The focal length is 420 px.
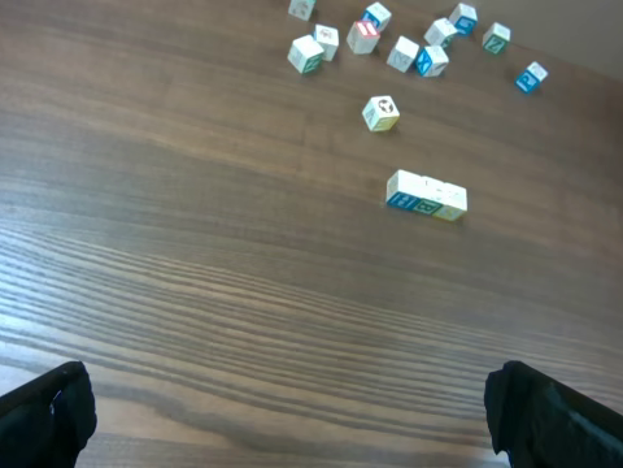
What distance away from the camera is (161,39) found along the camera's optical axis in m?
0.496

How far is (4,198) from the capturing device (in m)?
0.367

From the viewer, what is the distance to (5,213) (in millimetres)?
362

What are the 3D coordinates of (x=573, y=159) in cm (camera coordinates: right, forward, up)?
(39.1, 64.0, 11.2)

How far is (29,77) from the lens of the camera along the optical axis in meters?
0.423

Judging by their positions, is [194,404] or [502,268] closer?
[194,404]

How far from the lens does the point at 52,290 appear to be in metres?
0.349

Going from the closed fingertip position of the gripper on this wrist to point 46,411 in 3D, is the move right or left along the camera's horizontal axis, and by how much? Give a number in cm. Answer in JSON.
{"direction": "left", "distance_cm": 4.6}

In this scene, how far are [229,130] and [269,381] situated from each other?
0.271 metres

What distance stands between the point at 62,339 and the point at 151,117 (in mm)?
241

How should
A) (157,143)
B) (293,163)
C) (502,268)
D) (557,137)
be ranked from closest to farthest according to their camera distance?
(157,143) < (293,163) < (502,268) < (557,137)

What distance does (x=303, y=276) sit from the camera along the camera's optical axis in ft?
1.398

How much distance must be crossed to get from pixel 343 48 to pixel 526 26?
0.342 meters

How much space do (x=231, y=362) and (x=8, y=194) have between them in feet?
0.829

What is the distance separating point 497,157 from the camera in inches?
23.13

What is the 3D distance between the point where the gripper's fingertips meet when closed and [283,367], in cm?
30.2

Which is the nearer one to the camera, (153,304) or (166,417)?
(166,417)

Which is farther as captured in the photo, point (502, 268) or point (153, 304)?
point (502, 268)

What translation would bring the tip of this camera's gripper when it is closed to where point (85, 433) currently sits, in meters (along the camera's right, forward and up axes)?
(-0.047, -0.003, -0.011)

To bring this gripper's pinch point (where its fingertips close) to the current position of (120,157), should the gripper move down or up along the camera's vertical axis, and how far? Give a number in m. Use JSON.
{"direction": "up", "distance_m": 0.111}

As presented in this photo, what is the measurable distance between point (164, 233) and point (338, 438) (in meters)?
0.247

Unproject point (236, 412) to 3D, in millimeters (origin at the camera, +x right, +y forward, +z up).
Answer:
(-64, 356, -152)

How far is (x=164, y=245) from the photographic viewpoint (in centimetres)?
39.5

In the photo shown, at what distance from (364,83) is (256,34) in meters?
0.155

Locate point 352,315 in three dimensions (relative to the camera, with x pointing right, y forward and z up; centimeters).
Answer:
(4.1, 42.5, -8.1)

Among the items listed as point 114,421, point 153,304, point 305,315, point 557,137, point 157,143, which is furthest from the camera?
point 557,137

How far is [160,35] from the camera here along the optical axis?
49.8 centimetres
